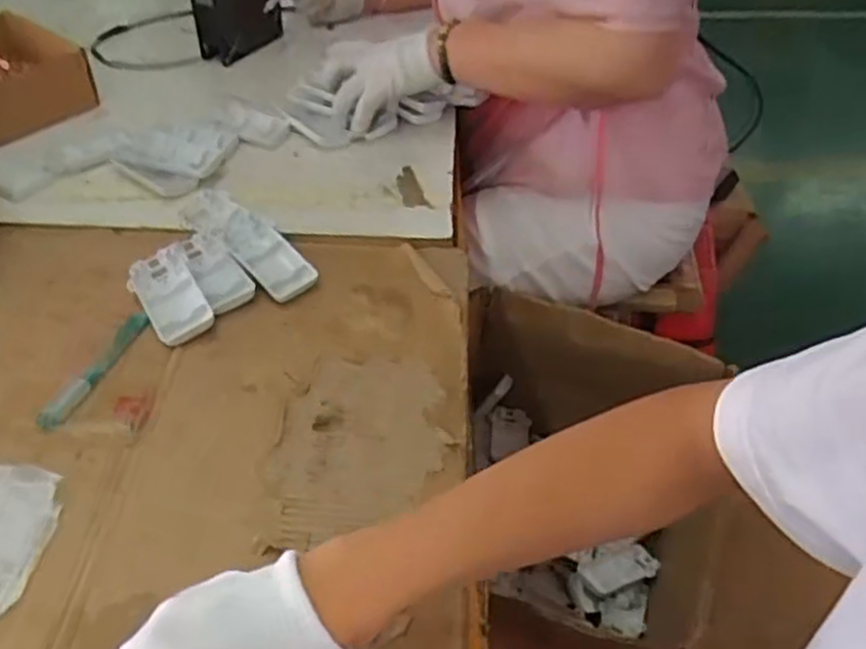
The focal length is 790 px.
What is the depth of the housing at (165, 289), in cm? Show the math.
Opposite edges: (147, 258), (193, 338)
True span across the view: about 7.7 cm
Apparent span = sqrt((193 - 147)^2 + (338 - 258)^2) = 92 px
Depth = focal length * true span / apparent span = 790 * 7.7 / 92 = 66.1 cm
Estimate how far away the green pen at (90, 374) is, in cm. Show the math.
Opposite edges: (147, 315), (41, 428)
True span across the view: about 11.7 cm
Apparent span = sqrt((147 - 41)^2 + (428 - 315)^2) = 155 px
Depth = focal length * true span / apparent span = 790 * 11.7 / 155 = 59.6 cm
